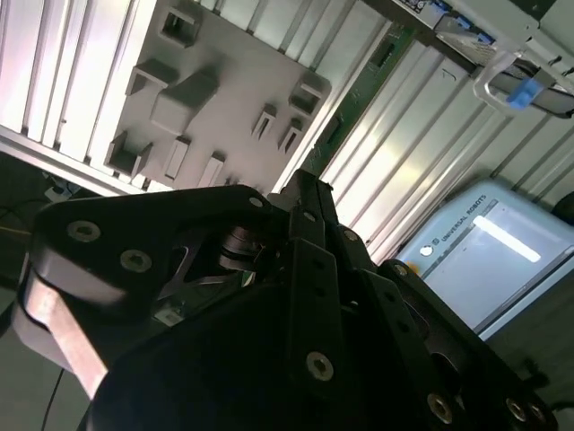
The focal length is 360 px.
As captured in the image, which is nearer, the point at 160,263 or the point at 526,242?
the point at 160,263

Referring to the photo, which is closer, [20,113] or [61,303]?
[61,303]

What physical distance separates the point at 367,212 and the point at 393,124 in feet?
0.418

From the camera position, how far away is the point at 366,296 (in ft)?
0.314

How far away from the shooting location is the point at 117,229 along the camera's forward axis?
0.079 metres

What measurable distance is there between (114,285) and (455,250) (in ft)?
1.660

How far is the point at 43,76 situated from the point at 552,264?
0.717 metres

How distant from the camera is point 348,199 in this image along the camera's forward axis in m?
0.491

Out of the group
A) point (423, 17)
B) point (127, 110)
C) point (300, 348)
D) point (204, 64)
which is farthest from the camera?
point (127, 110)

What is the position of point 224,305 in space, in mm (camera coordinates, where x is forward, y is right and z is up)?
(78, -13, -20)

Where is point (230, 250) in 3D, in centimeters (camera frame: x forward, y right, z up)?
(11.4, -1.8, -1.2)

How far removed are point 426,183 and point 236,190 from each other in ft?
1.364

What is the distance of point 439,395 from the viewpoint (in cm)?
7.0

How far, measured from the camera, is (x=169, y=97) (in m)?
0.281

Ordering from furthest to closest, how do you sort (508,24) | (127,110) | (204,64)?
(127,110), (204,64), (508,24)

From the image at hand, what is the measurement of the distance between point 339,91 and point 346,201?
0.149 metres

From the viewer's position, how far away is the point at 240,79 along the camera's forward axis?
1.328 feet

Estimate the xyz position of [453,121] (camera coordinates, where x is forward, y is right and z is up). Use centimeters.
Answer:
(43.2, 20.5, 11.1)

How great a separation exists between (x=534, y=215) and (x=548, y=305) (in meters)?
1.638

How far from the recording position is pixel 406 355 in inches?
2.99

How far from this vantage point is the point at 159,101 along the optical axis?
281 millimetres

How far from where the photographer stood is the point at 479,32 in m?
0.250

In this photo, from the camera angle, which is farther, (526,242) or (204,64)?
(526,242)
